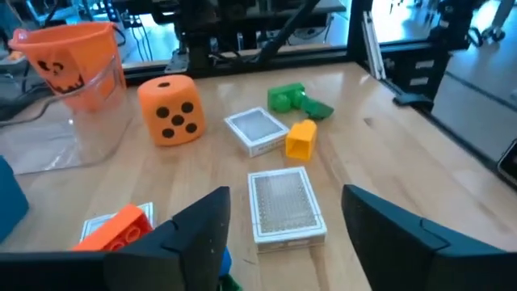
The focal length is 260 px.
Looking at the picture, would you say the orange die is left or right of the card?
Options: right | left
Answer: left
do the fingertips undershoot the card when the gripper goes 30 cm forward?
Options: Yes | No
Answer: No
